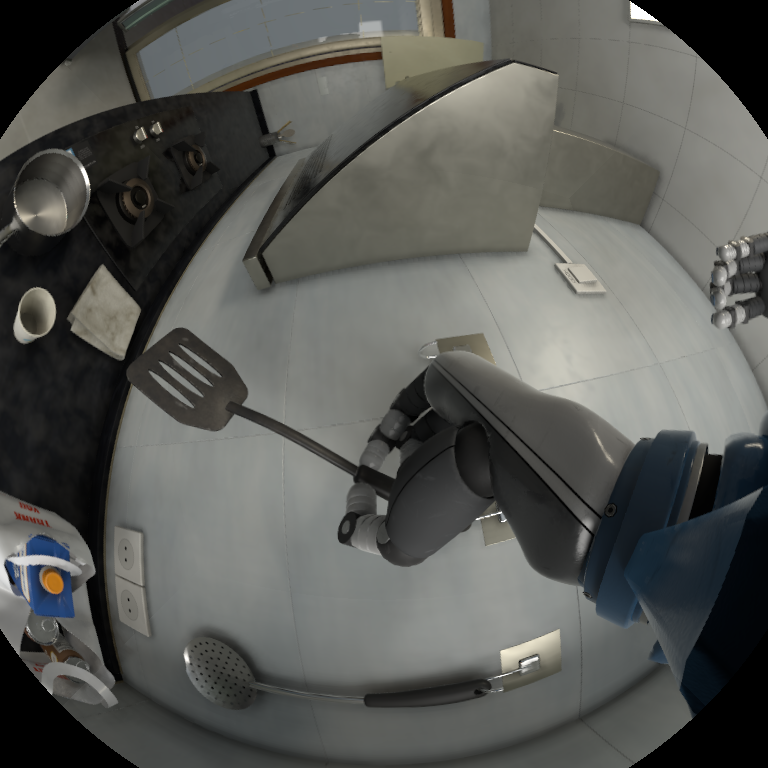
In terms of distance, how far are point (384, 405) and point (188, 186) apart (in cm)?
98.3

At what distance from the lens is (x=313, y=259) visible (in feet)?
1.446

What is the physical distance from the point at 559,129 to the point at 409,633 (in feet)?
3.680

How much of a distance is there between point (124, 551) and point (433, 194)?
74.0cm

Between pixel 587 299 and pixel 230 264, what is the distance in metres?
0.772

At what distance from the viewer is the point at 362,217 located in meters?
0.384

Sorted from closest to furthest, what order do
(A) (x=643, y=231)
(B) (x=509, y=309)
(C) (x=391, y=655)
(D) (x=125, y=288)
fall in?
(C) (x=391, y=655) → (B) (x=509, y=309) → (D) (x=125, y=288) → (A) (x=643, y=231)

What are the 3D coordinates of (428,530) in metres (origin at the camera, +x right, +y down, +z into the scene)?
(0.019, 0.062, 0.105)

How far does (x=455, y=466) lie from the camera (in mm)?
97

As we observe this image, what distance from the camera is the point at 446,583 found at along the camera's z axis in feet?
0.711

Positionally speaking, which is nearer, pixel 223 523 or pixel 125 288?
pixel 223 523

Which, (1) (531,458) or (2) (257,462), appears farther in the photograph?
(2) (257,462)

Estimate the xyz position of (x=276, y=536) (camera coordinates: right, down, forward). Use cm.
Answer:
(-11.8, 16.8, 25.4)

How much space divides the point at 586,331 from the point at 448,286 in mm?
242

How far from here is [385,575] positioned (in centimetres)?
22.7

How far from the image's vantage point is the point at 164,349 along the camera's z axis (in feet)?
0.593

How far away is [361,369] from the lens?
0.353m

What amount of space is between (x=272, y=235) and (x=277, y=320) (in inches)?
5.81

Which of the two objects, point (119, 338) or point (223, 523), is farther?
point (119, 338)

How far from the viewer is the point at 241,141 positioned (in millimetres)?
913

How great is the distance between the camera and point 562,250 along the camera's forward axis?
1.529ft

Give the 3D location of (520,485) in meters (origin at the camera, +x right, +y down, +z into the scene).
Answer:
(0.042, 0.031, 0.073)

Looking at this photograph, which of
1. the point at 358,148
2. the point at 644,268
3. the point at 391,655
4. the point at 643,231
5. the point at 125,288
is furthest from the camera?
the point at 643,231
